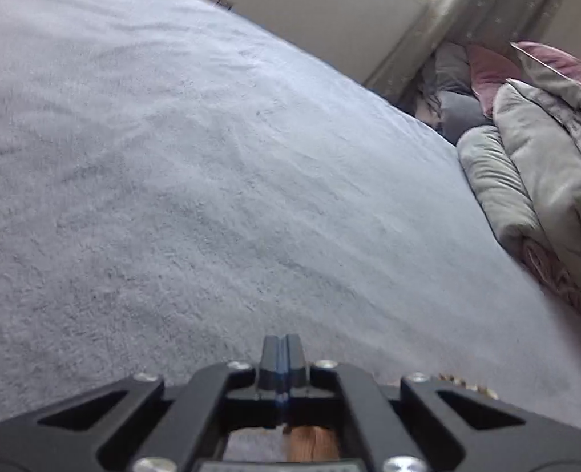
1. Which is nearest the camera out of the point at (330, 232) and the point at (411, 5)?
the point at (330, 232)
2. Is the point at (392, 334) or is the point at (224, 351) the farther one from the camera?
the point at (392, 334)
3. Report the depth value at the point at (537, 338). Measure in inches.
20.1 in
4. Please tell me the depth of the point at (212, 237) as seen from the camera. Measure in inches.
12.4 in
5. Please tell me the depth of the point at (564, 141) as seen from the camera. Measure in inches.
30.3 in
